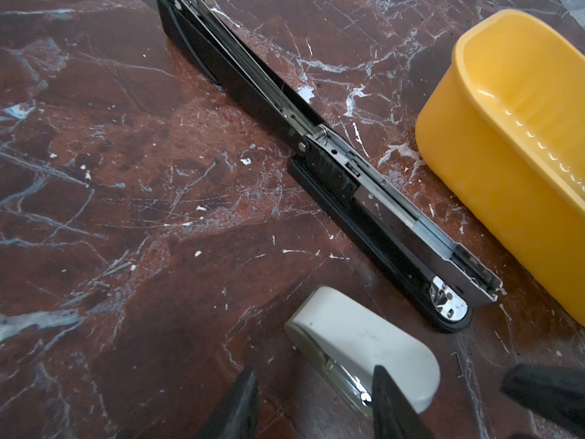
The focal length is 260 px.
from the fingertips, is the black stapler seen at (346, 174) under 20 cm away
yes

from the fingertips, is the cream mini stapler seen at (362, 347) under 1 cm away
no

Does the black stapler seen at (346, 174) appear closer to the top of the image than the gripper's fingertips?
yes

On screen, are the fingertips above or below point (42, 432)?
above

